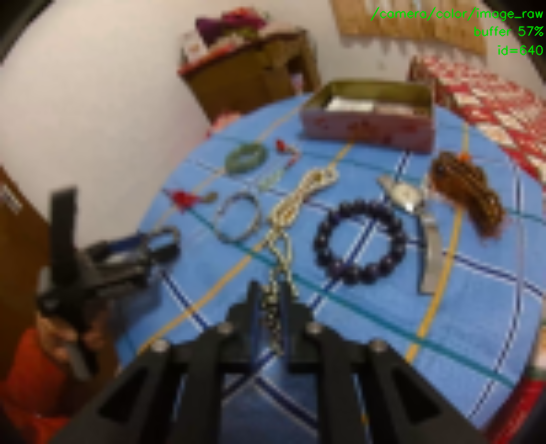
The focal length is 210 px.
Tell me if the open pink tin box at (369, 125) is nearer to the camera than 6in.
no
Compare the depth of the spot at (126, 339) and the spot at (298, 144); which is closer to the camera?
the spot at (126, 339)
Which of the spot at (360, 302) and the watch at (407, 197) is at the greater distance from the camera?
the watch at (407, 197)
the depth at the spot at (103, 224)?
33.7in
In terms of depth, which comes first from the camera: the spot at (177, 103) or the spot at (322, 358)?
the spot at (322, 358)
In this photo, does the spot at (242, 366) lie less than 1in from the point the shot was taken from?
no
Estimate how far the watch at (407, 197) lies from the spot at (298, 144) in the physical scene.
7.1in
